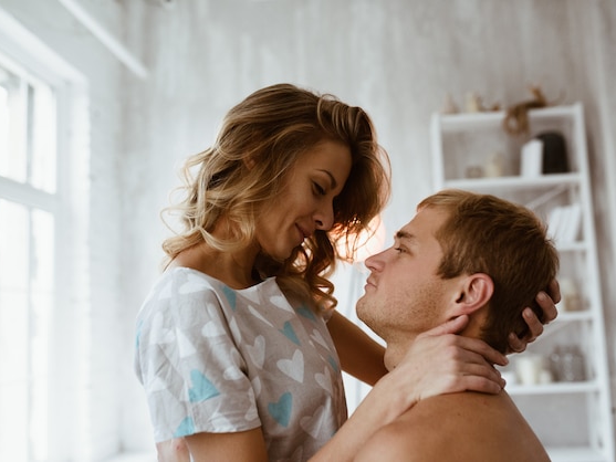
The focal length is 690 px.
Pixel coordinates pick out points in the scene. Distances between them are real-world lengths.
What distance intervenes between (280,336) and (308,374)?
10cm

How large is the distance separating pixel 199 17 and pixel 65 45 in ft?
4.01

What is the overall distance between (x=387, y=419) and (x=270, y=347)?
31cm

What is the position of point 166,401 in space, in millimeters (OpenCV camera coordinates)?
(-253, 305, 1238)

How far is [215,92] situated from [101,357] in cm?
191

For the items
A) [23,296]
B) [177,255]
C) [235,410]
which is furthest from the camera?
[23,296]

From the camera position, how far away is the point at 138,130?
478 centimetres

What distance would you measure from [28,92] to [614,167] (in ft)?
11.2

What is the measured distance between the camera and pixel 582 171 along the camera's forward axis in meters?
4.11

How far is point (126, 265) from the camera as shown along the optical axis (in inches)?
184

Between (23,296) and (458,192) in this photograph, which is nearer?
(458,192)

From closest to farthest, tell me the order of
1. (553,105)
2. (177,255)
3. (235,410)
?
1. (235,410)
2. (177,255)
3. (553,105)

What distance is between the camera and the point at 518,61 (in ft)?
15.1

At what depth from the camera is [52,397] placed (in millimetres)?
3874

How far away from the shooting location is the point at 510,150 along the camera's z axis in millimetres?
4496

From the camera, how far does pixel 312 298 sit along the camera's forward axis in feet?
5.70

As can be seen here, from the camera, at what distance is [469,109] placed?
4.31 m

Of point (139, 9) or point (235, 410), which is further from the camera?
point (139, 9)

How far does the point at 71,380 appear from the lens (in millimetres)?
4032

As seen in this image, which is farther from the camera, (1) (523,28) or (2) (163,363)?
(1) (523,28)

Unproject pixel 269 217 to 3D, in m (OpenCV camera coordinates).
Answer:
(-0.09, -0.03, 1.57)

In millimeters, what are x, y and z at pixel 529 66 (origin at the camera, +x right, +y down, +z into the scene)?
(1465, -1088, 4573)

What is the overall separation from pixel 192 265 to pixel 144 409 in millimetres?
3354
